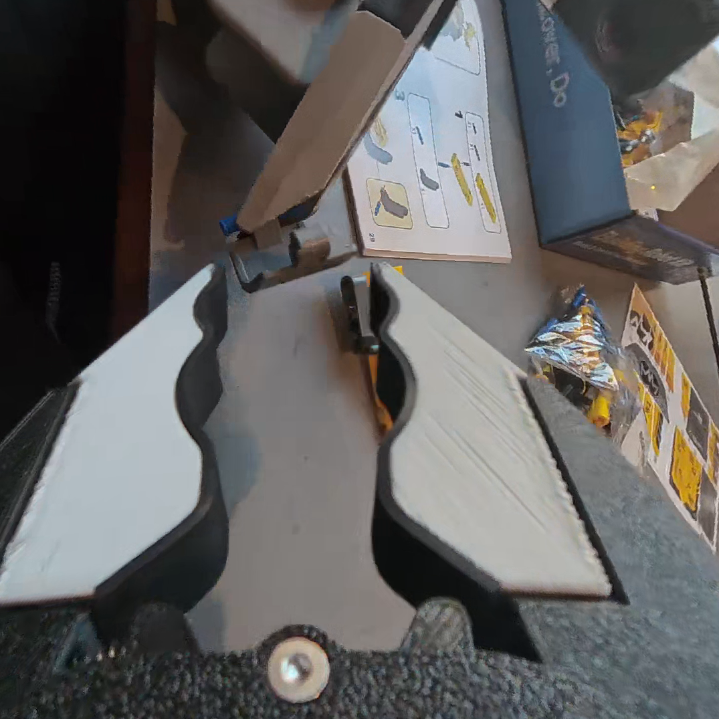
Which sits closer to the camera, the point at (176,307) or the point at (551,188), in this frame?
the point at (176,307)
The point at (42,39) and the point at (540,182): which is further from the camera?
the point at (540,182)
What depth does the camera see the point at (433,690) at, in mm?
approximately 53 mm
Is the point at (243,582) farther from the camera than the point at (297,17), or is it the other way around?
the point at (243,582)
What is the true 3D distance from the point at (540,182) to the point at (176,307), in mm?
approximately 306 mm
How much distance lies between the point at (243,582) and the point at (551,188), point to point, in mm?
approximately 295 mm
The point at (433,690) from the point at (297,17), distance, in mm?
approximately 155 mm
